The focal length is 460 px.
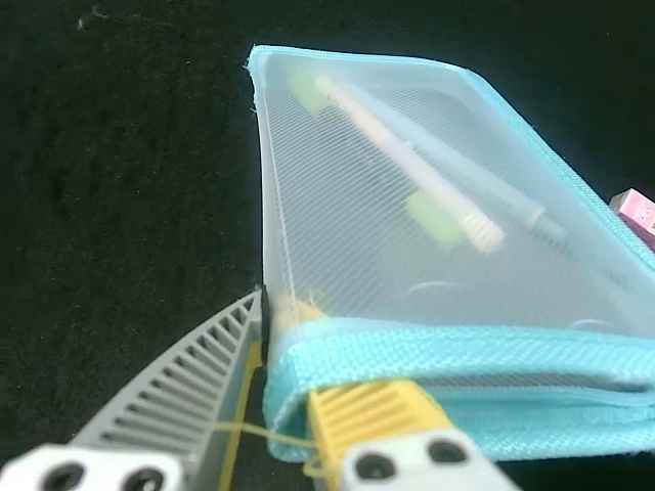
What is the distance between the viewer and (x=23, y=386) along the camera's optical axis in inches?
8.98

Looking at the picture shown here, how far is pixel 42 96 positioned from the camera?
263 mm

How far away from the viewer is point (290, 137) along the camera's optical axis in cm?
21.2

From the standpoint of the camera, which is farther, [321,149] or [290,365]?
[321,149]

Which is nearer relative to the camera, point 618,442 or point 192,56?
point 618,442

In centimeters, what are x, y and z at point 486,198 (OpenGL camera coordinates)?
(7.5, 1.7, -20.4)

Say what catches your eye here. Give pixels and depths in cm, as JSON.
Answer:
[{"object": "white pen", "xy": [409, 153], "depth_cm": 21.5}, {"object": "pale blue pen", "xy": [501, 195], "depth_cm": 20.6}]

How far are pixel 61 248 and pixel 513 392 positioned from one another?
8.86 inches

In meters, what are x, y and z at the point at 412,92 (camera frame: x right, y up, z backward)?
(0.050, 0.076, -0.241)

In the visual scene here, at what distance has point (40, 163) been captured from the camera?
254 millimetres

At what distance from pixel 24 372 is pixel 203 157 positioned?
141mm

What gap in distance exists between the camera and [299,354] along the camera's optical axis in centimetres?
10.2

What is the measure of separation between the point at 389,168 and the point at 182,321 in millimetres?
128

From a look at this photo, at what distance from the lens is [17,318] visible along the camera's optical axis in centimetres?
23.6

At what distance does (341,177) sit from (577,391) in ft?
0.386

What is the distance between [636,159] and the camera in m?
0.266

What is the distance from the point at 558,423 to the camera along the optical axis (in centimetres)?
11.6

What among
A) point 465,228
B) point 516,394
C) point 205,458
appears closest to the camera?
point 205,458
